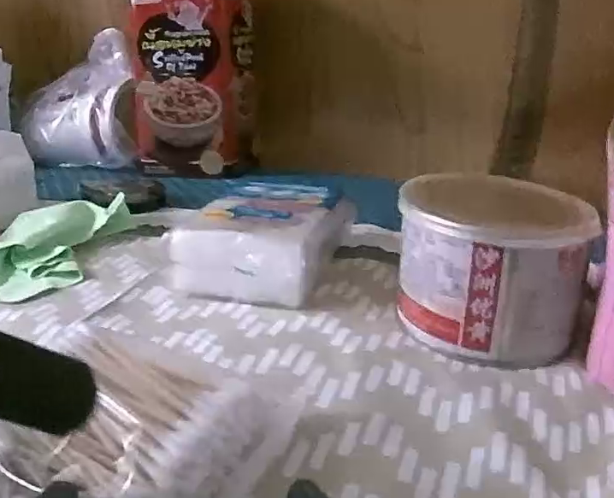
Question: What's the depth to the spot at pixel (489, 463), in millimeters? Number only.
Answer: 178

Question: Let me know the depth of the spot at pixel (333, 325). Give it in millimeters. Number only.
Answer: 258

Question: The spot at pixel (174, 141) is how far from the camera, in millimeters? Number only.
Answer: 518

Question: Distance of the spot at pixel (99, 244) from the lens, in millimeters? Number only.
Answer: 349

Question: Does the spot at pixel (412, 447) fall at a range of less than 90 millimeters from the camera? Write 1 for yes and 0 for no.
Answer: 0

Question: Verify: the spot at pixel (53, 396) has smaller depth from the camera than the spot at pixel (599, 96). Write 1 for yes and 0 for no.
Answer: 1

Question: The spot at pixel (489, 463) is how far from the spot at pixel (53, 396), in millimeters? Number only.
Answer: 129

